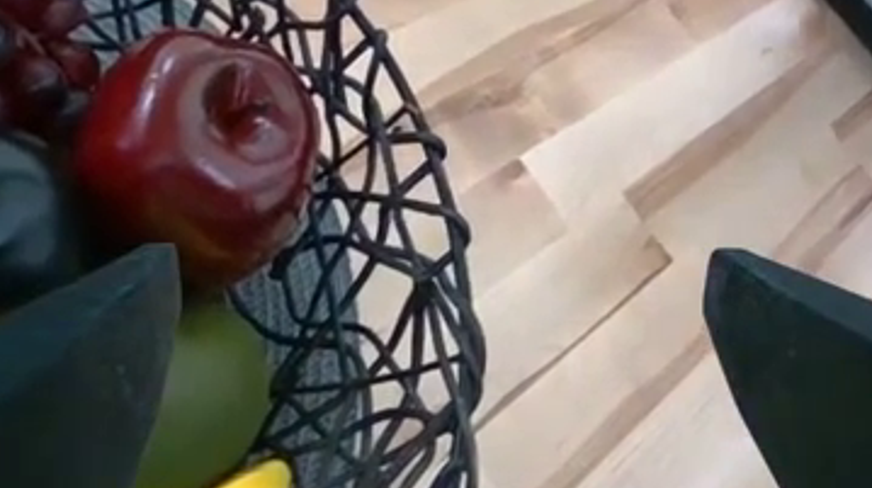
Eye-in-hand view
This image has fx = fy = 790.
Prompt: Would the right arm have the shorter reach to the produce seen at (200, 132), if arms stood at the photo's left and right edges?
Response: no

Prompt: A hand reaching in from which edge of the photo is more likely to knock the produce, left or right?
Response: left

